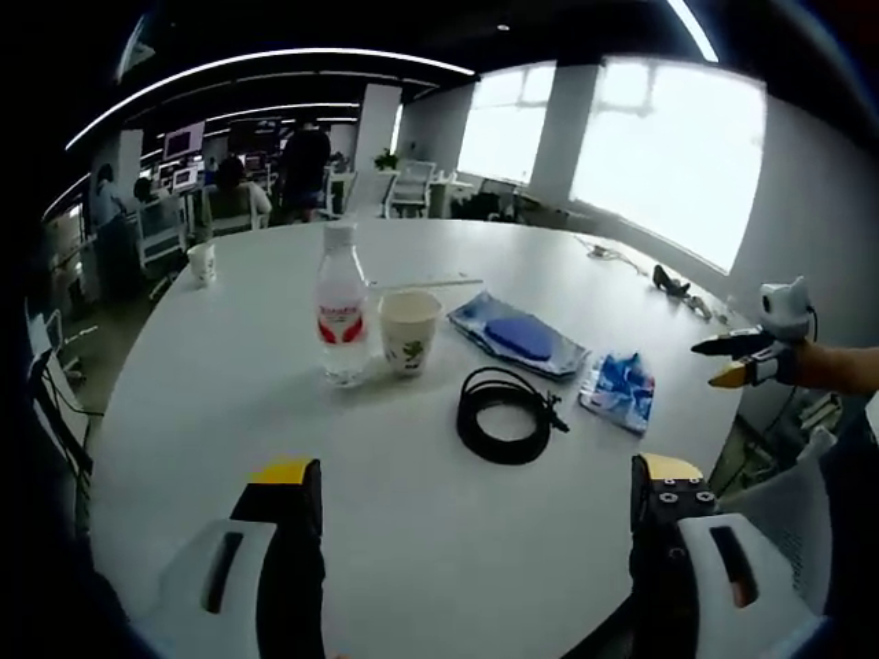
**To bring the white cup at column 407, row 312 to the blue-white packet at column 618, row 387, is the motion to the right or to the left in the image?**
right

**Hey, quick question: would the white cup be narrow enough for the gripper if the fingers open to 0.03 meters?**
No.

